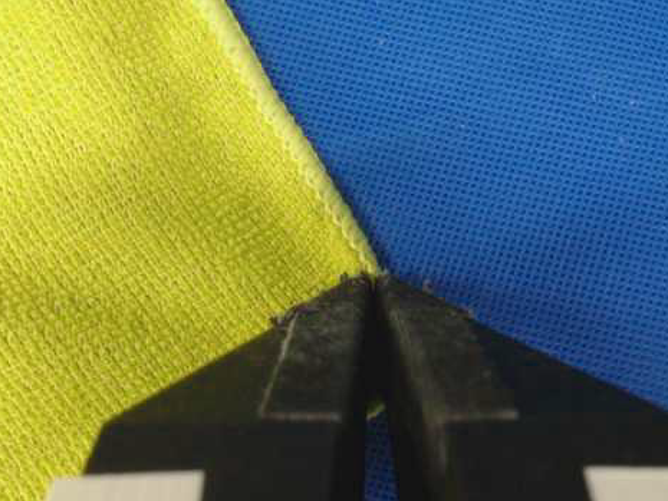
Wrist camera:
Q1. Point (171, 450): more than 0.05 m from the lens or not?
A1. yes

